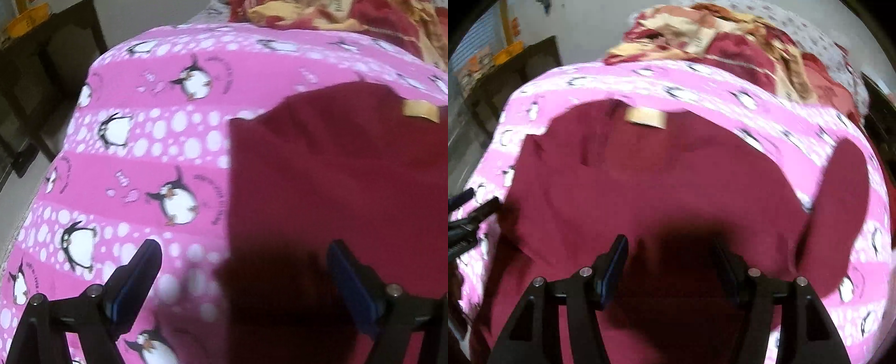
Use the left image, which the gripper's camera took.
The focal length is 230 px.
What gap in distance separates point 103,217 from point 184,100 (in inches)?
6.10

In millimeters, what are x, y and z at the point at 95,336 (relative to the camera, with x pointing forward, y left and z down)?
(51, 41, 47)

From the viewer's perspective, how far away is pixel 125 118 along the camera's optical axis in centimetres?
26.2

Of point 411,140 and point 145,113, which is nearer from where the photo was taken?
point 411,140

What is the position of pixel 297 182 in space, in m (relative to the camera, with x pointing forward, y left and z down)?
(0.180, -0.060, 0.000)

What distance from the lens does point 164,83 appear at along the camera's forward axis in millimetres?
257

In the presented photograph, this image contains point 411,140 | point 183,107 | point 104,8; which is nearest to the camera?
point 411,140

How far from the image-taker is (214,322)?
15.2cm

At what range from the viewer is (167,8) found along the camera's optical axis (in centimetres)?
102.3

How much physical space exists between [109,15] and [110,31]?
129 millimetres

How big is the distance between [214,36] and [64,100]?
2.244 metres

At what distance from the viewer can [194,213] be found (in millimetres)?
205

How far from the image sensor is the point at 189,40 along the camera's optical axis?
26.2 centimetres

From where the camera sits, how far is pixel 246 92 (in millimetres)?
229

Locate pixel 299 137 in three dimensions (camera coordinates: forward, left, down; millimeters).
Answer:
(198, -68, -40)

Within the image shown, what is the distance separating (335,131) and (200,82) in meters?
0.156

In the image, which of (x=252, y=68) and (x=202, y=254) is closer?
(x=202, y=254)

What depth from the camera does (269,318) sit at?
0.142 m

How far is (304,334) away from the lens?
13.2 cm

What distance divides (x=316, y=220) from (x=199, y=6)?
1.301 meters

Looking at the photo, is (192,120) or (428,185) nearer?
(428,185)

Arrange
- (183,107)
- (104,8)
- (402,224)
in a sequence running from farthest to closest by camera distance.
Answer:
1. (104,8)
2. (183,107)
3. (402,224)

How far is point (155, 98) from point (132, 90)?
1.67 inches
